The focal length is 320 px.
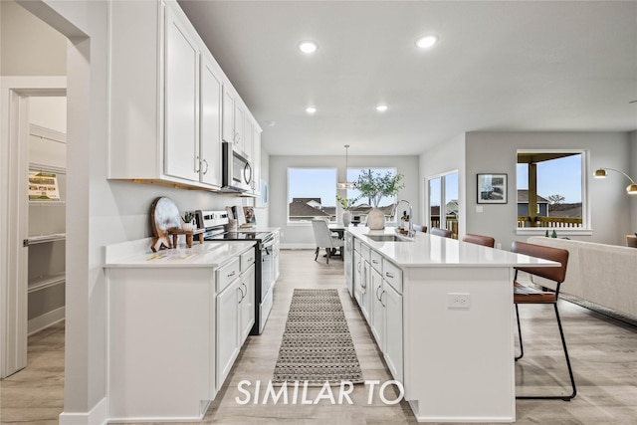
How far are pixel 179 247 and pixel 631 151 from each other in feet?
26.7

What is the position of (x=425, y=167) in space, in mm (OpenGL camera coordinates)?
(2754, 1153, -8133)

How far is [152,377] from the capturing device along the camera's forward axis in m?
1.64

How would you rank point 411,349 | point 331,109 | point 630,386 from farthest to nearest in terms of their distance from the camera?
point 331,109 > point 630,386 > point 411,349

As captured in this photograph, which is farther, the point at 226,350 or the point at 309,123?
the point at 309,123

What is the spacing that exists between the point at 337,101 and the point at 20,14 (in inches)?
121

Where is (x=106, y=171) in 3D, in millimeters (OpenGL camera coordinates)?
(-1124, 217, -1680)

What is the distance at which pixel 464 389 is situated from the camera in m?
1.63

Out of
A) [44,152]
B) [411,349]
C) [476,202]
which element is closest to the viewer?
[411,349]

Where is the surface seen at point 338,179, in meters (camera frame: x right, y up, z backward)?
(0.55, 0.89, -8.55)

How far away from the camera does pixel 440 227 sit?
7.55 meters

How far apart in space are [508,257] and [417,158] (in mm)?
7195

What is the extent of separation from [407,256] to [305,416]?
3.39 feet

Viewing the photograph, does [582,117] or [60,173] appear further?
[582,117]

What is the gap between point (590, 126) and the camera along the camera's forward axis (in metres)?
5.69

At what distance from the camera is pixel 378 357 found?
232 cm

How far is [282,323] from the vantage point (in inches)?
119

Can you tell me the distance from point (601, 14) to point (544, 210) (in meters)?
5.01

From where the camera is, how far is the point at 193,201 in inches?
119

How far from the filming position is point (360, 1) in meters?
2.16

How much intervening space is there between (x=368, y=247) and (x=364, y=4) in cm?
179

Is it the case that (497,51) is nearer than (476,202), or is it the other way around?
(497,51)

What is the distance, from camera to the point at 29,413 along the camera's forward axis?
1.69m
